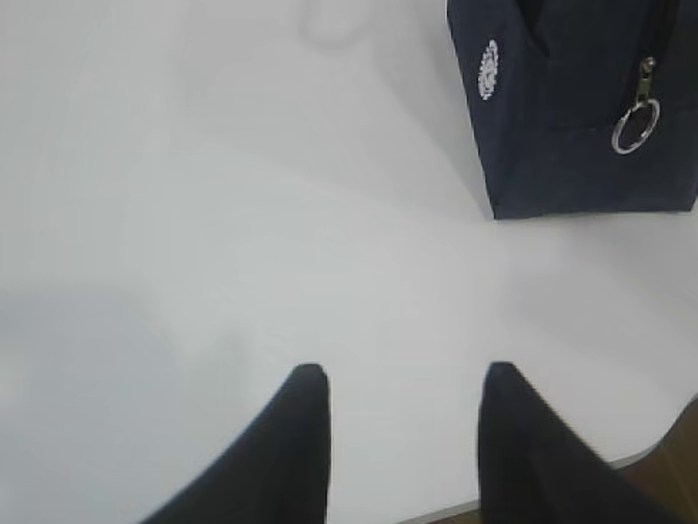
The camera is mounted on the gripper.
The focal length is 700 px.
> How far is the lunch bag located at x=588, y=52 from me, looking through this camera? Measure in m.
0.309 m
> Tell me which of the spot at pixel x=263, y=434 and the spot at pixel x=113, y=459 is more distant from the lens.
the spot at pixel x=113, y=459
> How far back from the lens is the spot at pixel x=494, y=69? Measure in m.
0.388 m
